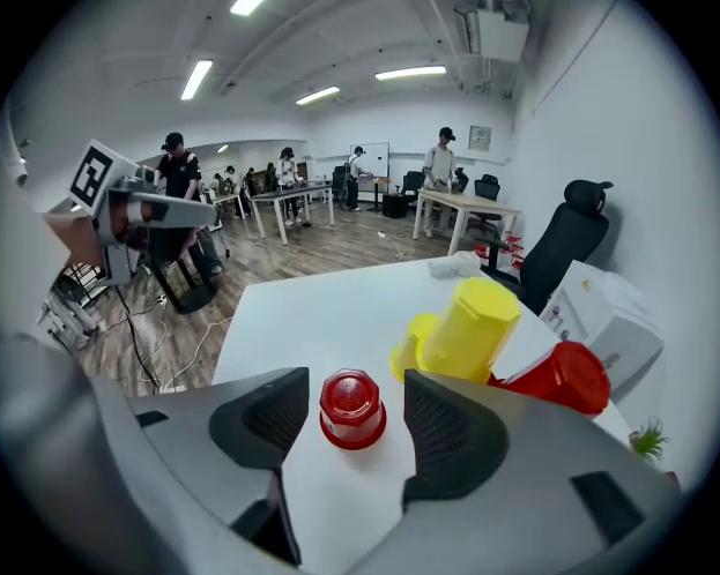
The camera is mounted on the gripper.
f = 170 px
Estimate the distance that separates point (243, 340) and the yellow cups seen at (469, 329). Measured point to point, point (243, 340) and the yellow cups seen at (469, 329) are 12in apart.
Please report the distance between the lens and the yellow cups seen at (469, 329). The yellow cups seen at (469, 329) is at a depth of 4in.
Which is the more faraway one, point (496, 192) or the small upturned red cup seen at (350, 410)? Of point (496, 192) and the small upturned red cup seen at (350, 410), the one farther from the camera is point (496, 192).
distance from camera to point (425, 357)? Looking through the camera, point (425, 357) is about 6in away.
